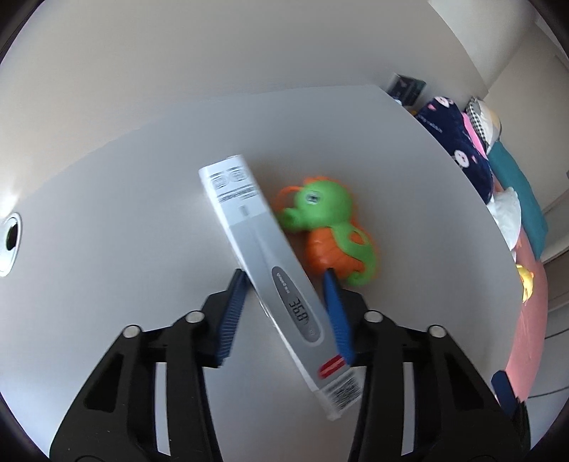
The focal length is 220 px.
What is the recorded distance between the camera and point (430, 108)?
0.401 meters

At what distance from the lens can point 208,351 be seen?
6.2 centimetres

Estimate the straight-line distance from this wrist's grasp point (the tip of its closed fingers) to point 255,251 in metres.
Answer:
0.034

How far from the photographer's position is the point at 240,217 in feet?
0.383

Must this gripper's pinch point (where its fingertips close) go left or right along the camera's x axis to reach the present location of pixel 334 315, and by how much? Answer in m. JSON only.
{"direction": "right", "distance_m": 0.022}

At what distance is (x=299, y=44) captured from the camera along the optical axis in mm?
178

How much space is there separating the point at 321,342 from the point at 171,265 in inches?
3.80

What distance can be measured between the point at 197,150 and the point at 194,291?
0.369 ft

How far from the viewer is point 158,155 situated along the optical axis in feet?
0.498

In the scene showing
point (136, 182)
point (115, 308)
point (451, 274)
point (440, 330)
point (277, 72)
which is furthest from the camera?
point (277, 72)

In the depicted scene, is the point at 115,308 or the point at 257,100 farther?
the point at 257,100

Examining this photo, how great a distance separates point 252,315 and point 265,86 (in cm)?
23.3

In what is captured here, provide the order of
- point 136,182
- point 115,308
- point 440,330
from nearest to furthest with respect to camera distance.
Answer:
point 440,330 → point 115,308 → point 136,182

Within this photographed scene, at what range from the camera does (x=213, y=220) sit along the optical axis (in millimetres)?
140

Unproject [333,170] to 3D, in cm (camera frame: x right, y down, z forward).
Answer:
(4.3, -5.0, 18.6)

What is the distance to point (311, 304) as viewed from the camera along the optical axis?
10.5cm

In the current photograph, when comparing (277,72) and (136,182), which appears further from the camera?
(277,72)

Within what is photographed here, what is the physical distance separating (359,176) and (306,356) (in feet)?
0.520

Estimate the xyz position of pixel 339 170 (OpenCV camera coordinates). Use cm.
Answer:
(4.8, -5.1, 18.8)

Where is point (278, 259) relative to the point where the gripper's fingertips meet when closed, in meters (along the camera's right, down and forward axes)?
(-0.003, -0.019, -0.020)

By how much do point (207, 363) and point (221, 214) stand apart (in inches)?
3.04

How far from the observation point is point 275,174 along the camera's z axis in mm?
168

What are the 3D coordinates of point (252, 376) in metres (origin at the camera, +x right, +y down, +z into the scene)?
(-0.019, 0.085, 0.103)

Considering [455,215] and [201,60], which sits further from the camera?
[455,215]

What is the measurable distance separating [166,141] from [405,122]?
0.333 metres

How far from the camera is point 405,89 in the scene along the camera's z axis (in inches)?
14.39

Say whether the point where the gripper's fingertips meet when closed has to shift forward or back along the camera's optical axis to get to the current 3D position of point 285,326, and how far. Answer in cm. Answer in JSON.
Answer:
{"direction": "back", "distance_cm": 3.1}
